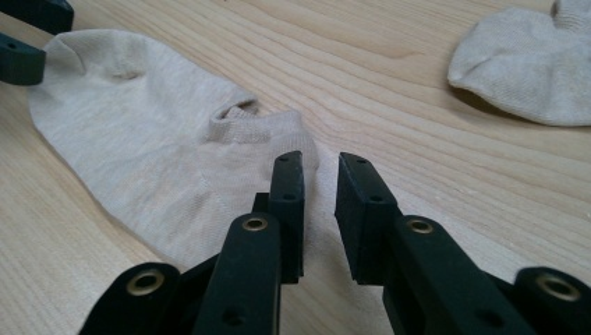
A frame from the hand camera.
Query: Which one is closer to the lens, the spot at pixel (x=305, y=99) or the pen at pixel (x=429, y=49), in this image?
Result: I can't tell, because I don't see any pen.
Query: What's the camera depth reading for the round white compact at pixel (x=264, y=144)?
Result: I can't find the round white compact in this picture.
